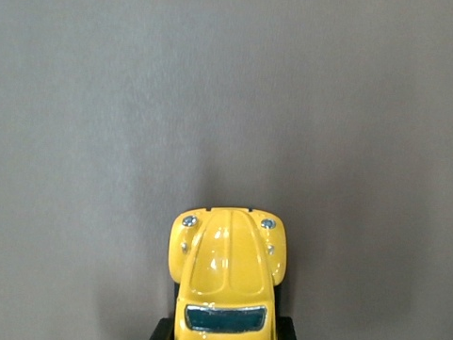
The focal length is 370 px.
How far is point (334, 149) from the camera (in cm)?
15.5
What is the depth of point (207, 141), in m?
0.152
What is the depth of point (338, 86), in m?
0.153
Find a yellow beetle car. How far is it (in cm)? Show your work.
Location: (227, 250)
Opposite edges: (175, 314), (274, 314)
Size in the image = 274 - 175 = 99 px
Real size ~ 3.5 cm
Distance from the camera = focal length * real size / size in the image = 370 * 3.5 / 99 = 13.1 cm
